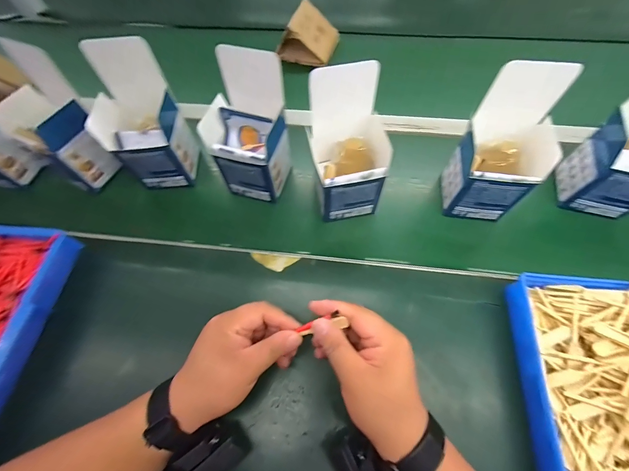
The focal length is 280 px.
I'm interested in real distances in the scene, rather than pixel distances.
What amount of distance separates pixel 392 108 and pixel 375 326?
0.823 m

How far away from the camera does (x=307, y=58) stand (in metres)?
0.601

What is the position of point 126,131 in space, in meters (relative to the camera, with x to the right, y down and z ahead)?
(-0.265, -0.147, 0.399)

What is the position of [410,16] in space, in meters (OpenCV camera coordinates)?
(0.267, -0.611, 0.789)

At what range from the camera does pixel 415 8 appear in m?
0.777

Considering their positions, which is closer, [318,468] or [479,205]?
[318,468]

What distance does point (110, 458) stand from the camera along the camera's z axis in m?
0.262

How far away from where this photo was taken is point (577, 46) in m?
0.680

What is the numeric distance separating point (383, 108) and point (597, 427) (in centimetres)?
85.9

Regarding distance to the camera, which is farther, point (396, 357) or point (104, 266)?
point (104, 266)

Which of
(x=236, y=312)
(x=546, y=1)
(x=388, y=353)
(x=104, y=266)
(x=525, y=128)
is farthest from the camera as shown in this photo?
(x=546, y=1)

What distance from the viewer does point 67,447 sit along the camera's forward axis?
25.7 cm

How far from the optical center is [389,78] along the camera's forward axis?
840 mm

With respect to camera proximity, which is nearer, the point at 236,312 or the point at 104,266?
the point at 236,312

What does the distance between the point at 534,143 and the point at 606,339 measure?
0.229 meters

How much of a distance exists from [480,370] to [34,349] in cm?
55.0

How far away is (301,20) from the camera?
0.550m

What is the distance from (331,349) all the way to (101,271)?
34.3 centimetres

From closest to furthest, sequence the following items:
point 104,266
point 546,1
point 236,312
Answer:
point 236,312, point 104,266, point 546,1

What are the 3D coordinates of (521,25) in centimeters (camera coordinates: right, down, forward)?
(55.8, -56.7, 76.4)

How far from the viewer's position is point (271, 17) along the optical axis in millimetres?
1083

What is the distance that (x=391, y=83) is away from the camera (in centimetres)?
84.8

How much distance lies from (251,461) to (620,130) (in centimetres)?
57.3
